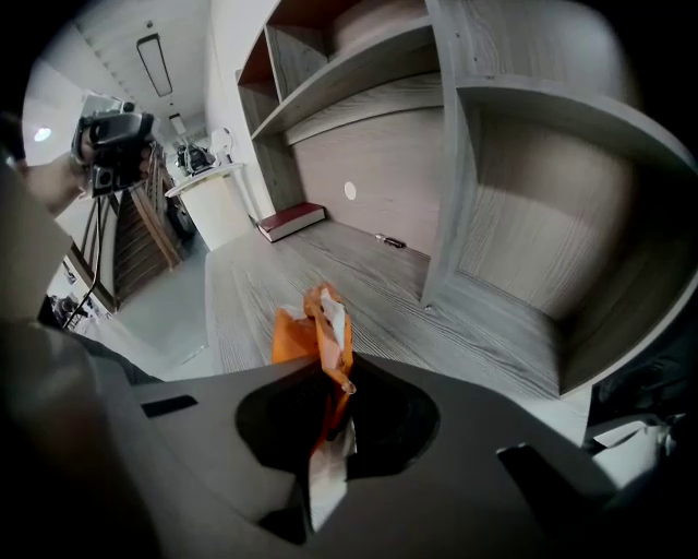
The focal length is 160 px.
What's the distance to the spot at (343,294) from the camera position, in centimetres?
approx. 29.7 cm
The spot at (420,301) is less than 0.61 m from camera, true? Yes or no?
yes
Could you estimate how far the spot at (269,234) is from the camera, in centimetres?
approx. 49.2 cm
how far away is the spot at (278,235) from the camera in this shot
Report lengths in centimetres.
approx. 51.3 cm
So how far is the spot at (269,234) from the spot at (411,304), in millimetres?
approx. 459 mm
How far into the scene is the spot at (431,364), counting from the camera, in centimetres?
approx. 17.8 cm
